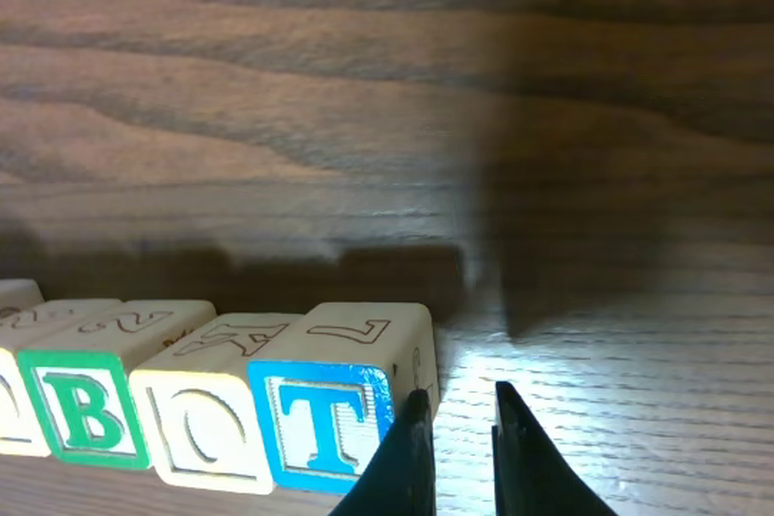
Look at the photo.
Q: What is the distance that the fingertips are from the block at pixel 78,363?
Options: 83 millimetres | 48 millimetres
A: 83 millimetres
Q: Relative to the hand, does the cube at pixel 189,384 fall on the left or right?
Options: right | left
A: left
